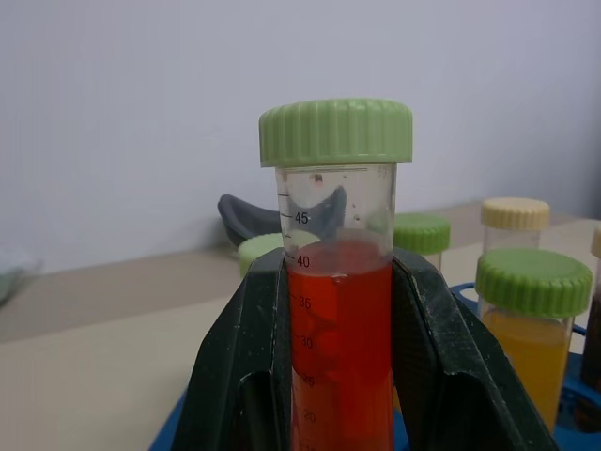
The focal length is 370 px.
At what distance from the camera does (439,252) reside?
0.184m

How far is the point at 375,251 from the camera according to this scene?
76 mm

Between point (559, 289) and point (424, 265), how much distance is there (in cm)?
7.7

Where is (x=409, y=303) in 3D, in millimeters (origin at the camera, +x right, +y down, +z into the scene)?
(21, 14, 70)

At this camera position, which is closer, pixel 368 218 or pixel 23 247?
pixel 368 218

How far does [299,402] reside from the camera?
8.9 cm

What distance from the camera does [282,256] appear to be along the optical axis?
8.9 cm

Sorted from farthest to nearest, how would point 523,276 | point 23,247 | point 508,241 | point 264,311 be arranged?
point 23,247 → point 508,241 → point 523,276 → point 264,311

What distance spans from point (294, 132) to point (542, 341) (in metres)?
0.122

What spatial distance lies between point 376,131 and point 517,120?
34.73 inches

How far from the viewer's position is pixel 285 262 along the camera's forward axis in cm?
8.6

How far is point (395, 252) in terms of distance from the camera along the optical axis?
8.8 cm

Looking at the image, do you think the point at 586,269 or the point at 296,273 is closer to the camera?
the point at 296,273

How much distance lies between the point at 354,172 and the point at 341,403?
0.052 metres

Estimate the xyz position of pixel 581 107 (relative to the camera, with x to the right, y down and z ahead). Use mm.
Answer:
(651, -278, 846)

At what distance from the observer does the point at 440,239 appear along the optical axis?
18.2 centimetres

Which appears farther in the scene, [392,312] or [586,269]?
[586,269]

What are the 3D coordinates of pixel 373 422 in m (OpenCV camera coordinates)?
(0.017, 0.045, 0.086)

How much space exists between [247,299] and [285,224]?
0.019m

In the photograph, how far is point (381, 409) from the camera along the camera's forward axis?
8.7 centimetres

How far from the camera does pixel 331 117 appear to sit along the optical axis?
67mm

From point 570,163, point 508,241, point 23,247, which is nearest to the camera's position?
point 508,241

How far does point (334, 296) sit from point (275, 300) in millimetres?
13
